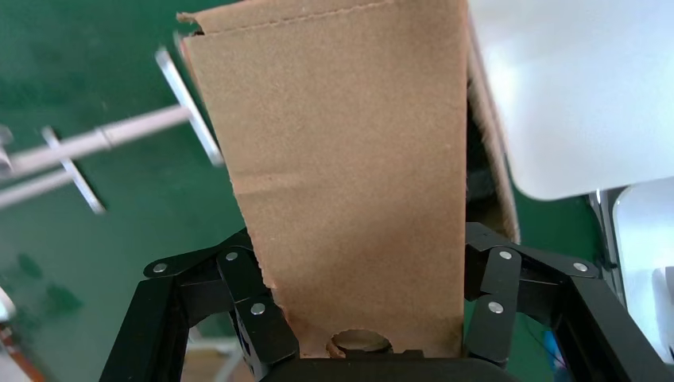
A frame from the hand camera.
the spot at (650, 27) depth value: 15.0 inches.
nearer the camera, the spot at (599, 255) or the spot at (653, 114): The spot at (653, 114).
closer one (the spot at (657, 92), the spot at (628, 209)): The spot at (657, 92).
closer: the spot at (636, 77) or the spot at (645, 275): The spot at (636, 77).
